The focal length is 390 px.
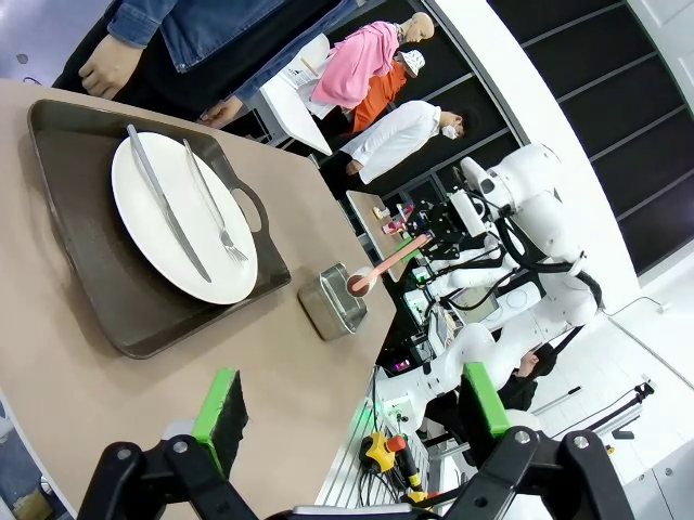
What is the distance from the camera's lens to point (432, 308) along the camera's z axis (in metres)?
2.52

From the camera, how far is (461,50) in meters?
4.44

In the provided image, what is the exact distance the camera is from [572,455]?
0.277 feet

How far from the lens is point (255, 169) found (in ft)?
2.63

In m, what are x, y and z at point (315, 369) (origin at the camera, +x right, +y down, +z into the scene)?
(-0.050, 0.166, 0.613)

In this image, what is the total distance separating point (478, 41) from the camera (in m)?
4.17

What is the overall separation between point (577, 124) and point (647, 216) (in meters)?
1.52

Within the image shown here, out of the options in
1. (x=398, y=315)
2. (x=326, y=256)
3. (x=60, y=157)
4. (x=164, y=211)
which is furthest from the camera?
(x=398, y=315)

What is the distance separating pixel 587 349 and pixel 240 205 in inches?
176.01

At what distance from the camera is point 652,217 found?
156.44 inches

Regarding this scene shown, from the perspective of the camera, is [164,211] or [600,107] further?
[600,107]

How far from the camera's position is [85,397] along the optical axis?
0.25m

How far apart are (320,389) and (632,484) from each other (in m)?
2.79

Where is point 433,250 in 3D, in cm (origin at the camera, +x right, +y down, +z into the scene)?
(16.3, -2.9, 72.9)

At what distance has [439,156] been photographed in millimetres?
4962

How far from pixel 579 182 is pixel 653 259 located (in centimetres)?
150.2

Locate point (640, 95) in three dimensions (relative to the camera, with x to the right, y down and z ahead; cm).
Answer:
(371.8, -215.4, 365.4)

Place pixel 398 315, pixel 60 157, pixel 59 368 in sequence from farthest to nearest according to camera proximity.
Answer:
pixel 398 315
pixel 60 157
pixel 59 368

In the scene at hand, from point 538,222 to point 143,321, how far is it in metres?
0.64

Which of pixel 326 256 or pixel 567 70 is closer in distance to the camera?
pixel 326 256

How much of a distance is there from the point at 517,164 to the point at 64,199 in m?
0.68

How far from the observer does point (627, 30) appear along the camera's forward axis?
3.46m
